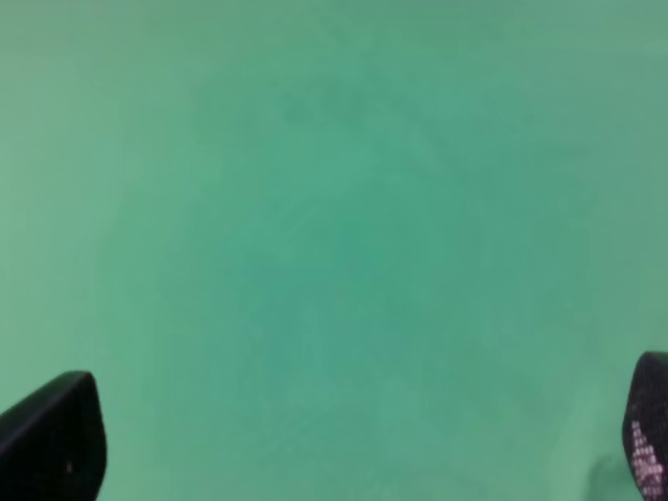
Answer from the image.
Work out how far the surface at (474, 104) is from the camera's viewpoint. Report lengths in millimeters. -> 437 mm
Can you estimate how far the surface at (474, 104) is from the surface at (113, 484)? Report lengths in millimeters. -> 321 mm
Distance of the surface at (212, 431) from the lens? Report lengths in millimeters. -> 335 mm
Camera-to-surface at (348, 253) range? Report lengths in millimeters. -> 384 mm
Depth to the surface at (113, 484), please. Report lengths in millimeters. -> 321 mm
What is the depth value of the surface at (378, 182)? Report lengths in millimeters. -> 407 mm
Of the surface at (54, 240) and the surface at (302, 77), which sits deeper in the scene? -> the surface at (302, 77)
Now find how far the surface at (212, 431) is from the surface at (348, 253). Report lengths in millimeters. -> 128 mm
